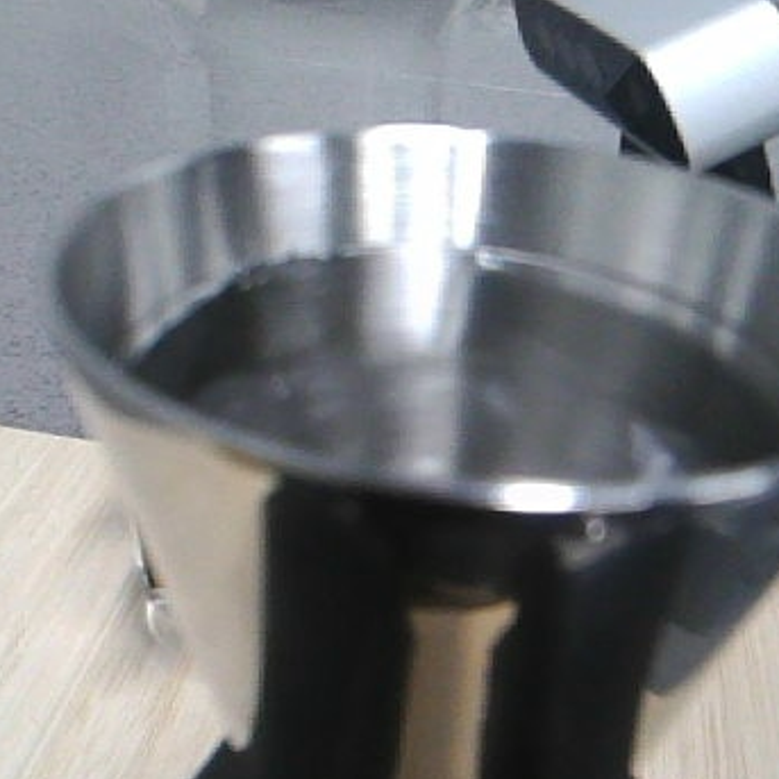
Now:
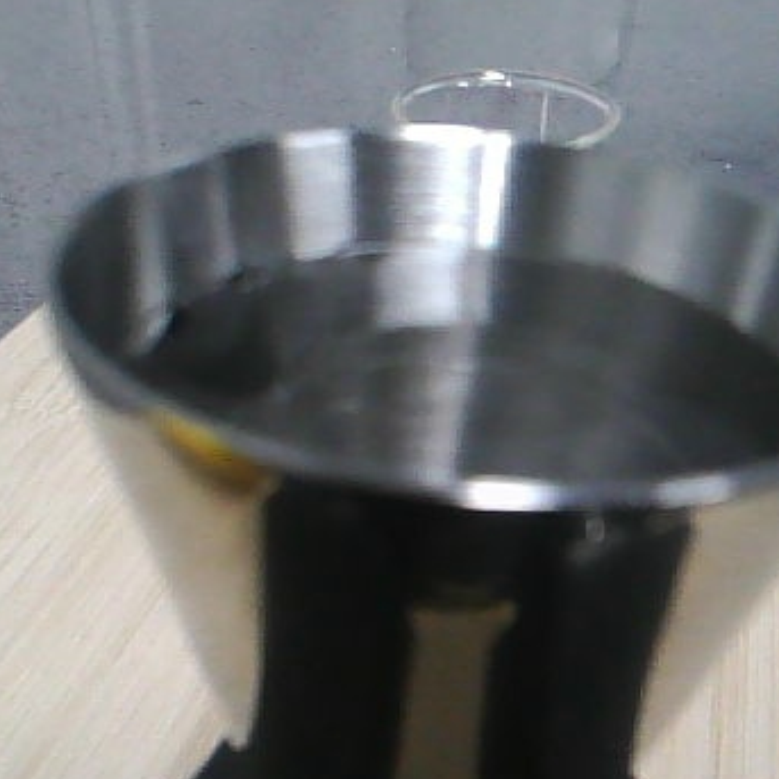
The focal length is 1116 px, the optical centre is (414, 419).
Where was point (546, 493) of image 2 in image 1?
moved
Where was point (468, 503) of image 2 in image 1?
moved
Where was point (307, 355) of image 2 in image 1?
moved
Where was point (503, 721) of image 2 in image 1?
on the gripper
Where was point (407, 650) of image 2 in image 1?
on the gripper
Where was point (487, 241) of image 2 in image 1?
moved
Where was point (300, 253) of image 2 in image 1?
moved
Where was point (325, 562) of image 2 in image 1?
on the gripper
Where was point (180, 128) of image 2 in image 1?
out of view
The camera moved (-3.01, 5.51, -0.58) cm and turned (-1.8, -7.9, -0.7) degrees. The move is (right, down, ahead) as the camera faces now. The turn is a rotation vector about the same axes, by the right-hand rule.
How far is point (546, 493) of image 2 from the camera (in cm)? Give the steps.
Same point in image 1: it moved, so can't triangulate
Depth by eye ≈ 4.2 cm
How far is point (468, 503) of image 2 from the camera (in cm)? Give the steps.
Same point in image 1: it moved, so can't triangulate
Depth by eye ≈ 4.2 cm
